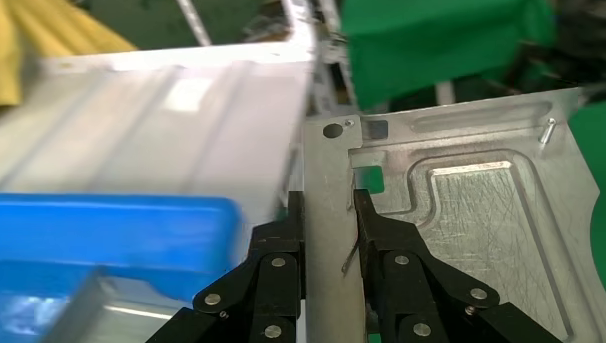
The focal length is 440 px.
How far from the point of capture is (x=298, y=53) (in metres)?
0.605

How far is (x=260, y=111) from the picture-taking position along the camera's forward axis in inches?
20.95

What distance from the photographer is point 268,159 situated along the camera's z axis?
462 millimetres

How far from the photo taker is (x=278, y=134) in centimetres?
49.0

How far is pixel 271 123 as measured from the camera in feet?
1.668

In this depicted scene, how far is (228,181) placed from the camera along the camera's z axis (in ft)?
1.477

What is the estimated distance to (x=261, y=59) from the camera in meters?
0.622
